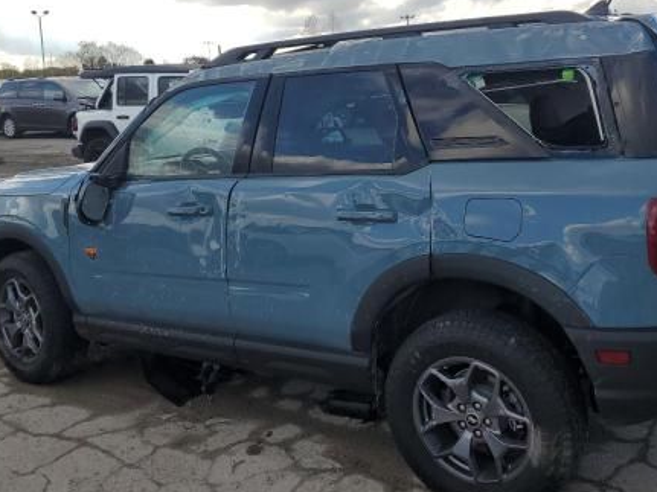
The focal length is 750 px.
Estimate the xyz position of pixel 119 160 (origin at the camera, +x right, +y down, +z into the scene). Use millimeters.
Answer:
(-1083, -446, 3939)

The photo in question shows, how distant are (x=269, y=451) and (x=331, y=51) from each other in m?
1.86

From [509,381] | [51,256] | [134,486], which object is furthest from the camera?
[51,256]

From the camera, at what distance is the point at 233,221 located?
3.41 m

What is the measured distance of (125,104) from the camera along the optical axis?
44.5 feet

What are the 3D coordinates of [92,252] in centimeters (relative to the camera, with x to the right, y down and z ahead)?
(-123, 3, 400)

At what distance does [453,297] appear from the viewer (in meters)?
3.05

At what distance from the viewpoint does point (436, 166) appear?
288cm

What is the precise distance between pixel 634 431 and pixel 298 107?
2194mm

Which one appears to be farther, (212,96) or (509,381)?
(212,96)

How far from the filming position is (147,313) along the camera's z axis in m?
3.82

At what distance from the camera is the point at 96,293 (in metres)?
4.04

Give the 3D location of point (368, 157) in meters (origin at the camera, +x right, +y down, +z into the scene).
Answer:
(0.16, -0.37, 3.08)

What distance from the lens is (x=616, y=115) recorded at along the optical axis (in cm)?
258

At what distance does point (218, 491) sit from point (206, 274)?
37.6 inches

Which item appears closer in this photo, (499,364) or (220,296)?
(499,364)

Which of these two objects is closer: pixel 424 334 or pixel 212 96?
pixel 424 334

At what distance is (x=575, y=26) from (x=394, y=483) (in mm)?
1987

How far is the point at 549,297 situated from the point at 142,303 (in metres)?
2.10

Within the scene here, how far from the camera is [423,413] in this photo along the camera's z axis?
2.98 metres

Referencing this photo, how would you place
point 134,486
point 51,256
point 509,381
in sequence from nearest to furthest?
point 509,381, point 134,486, point 51,256

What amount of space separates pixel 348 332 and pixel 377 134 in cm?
83

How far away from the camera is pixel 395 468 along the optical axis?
3.30 m
